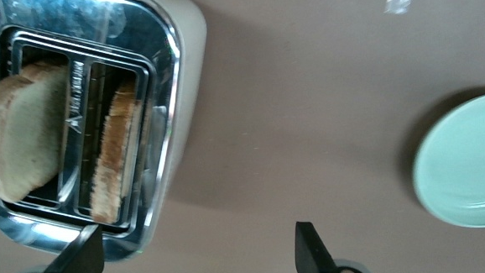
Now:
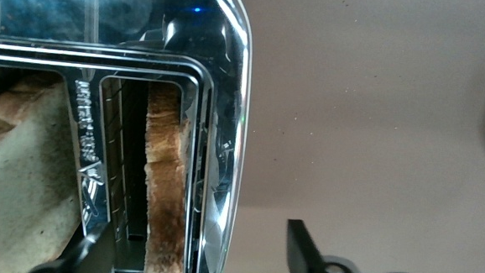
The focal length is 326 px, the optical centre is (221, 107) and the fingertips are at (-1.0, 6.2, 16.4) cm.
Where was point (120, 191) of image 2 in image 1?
[91, 148]
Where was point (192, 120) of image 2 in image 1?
[142, 96]
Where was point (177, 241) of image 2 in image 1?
[117, 162]
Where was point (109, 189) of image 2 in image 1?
[84, 140]
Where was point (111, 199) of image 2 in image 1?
[84, 147]
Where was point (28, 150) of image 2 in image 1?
[37, 101]
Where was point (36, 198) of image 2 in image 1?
[36, 135]
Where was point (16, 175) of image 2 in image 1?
[27, 114]
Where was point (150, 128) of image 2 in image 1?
[116, 98]
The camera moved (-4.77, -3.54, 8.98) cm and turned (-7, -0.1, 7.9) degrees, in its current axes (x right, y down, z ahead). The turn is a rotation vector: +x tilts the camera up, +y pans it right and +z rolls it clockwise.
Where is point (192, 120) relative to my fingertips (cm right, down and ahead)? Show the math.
Match in image 1: (142, 96)
Lens distortion: small
With the camera's turn undone = (142, 96) rotated by (7, 0.1, -7.9) degrees = (138, 67)
Disparity in x = 138 - 192 = -54 px
Pixels from centre = 138 - 221 = -83 px
Depth = (focal length * move right - pixels from centre * move ahead) / disparity = (326 * (-4.77) - (-83) * 8.98) / (-54) = (-1555.02 - (-745.34)) / (-54) = -809.68 / (-54) = 15.0 cm
Right of the camera = (x - centre x) * depth / focal length = (192 - 221) * 15.0 / 326 = -1.3 cm
Down from the camera = (y - centre y) * depth / focal length = (120 - 107) * 15.0 / 326 = 0.6 cm
From the fingertips = (right, down, depth) - fingertips = (-1.3, 0.6, 15.0) - (-1.0, 6.2, 16.4) = (-0.3, -5.6, -1.4) cm
Between the fingers? no
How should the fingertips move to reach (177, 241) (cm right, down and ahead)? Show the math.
Match in image 1: (117, 162)
Lens distortion: small
With the camera's turn undone = (117, 162) rotated by (7, 0.1, -7.9) degrees = (125, 135)
Disparity in y = 135 - 241 = -106 px
Pixels from centre = 135 - 107 = 28 px
Depth = (focal length * move down - pixels from centre * move ahead) / disparity = (326 * (-3.54) - 28 * 8.98) / (-106) = (-1154.04 - 251.44) / (-106) = -1405.48 / (-106) = 13.3 cm
Right of the camera = (x - centre x) * depth / focal length = (177 - 221) * 13.3 / 326 = -1.8 cm
Down from the camera = (y - centre y) * depth / focal length = (241 - 107) * 13.3 / 326 = 5.5 cm
From the fingertips = (right, down, depth) - fingertips = (-1.8, 5.5, 13.3) - (-1.0, 6.2, 16.4) = (-0.8, -0.7, -3.1) cm
Between the fingers? maybe
